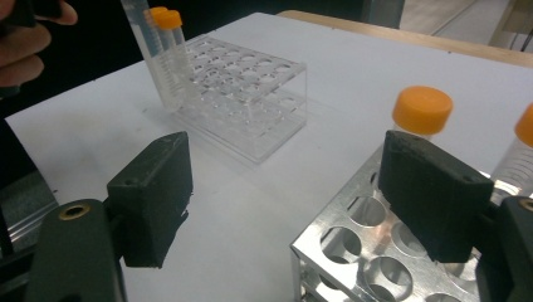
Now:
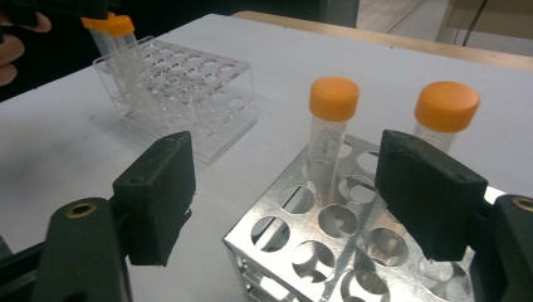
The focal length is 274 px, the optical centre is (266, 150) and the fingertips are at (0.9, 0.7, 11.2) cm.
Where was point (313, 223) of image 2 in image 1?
[386, 237]
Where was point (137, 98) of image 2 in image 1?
[190, 94]
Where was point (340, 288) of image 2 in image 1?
out of view
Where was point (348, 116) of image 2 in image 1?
[438, 129]
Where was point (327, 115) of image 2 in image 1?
[414, 126]
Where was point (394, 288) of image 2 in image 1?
out of view
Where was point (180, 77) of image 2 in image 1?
[235, 76]
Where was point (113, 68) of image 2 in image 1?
[164, 63]
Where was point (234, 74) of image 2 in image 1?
[290, 76]
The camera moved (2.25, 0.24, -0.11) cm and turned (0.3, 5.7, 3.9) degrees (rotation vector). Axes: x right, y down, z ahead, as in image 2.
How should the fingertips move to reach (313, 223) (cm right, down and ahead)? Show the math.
Match in image 1: (386, 237)
Lens distortion: small
Without the rotation = (386, 237) rotated by (-0.3, -5.7, -3.9) degrees = (360, 228)
Disparity in x = 360 - 313 = 47 px
Pixels from centre = 360 - 266 = 94 px
Depth = (focal length · move right - pixels from centre · move ahead) / disparity = (274 · 2.25 - 94 · (-0.11)) / 47 = (616.5 - (-10.34)) / 47 = 626.84 / 47 = 13.3 cm
Right of the camera = (x - centre x) · depth / focal length = (313 - 266) · 13.3 / 274 = 2.3 cm
Down from the camera = (y - centre y) · depth / focal length = (223 - 150) · 13.3 / 274 = 3.5 cm
From the fingertips = (right, down, depth) - fingertips = (2.3, 3.5, 13.3) - (0.9, 0.7, 11.2) = (1.4, 2.8, 2.1) cm
Between the fingers? no
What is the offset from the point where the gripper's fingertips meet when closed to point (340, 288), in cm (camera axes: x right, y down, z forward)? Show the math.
Match in image 1: out of view, so can't triangulate
Depth ≈ 10.9 cm
Right of the camera = (x - centre x) · depth / focal length = (340 - 266) · 10.9 / 274 = 2.9 cm
Down from the camera = (y - centre y) · depth / focal length = (288 - 150) · 10.9 / 274 = 5.5 cm
From the fingertips = (right, down, depth) - fingertips = (2.9, 5.5, 10.9) - (0.9, 0.7, 11.2) = (2.0, 4.8, -0.3) cm
Between the fingers? no
